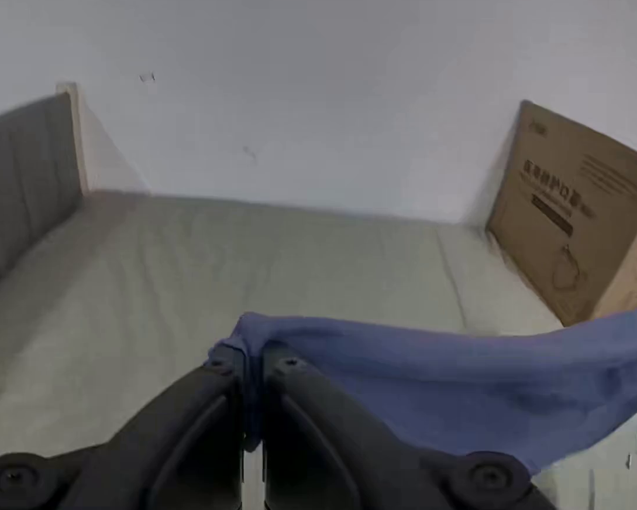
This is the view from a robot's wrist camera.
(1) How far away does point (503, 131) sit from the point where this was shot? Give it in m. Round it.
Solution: Roughly 1.03 m from the viewpoint.
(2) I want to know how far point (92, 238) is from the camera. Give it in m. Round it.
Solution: Roughly 0.74 m from the viewpoint.
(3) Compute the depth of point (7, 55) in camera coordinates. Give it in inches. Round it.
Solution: 25 in, roughly.
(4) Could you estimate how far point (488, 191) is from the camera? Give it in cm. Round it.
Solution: Looks like 116 cm.
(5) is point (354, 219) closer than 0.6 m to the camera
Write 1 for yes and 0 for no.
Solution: 0
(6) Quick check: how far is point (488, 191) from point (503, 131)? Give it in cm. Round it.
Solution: The distance is about 23 cm.
